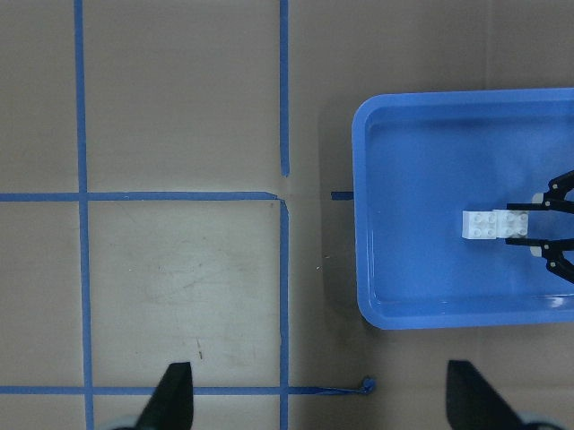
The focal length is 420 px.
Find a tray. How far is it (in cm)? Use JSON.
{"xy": [437, 156], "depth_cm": 49.6}
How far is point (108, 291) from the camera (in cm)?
50.8
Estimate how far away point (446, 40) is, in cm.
48.9
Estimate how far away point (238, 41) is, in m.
0.490
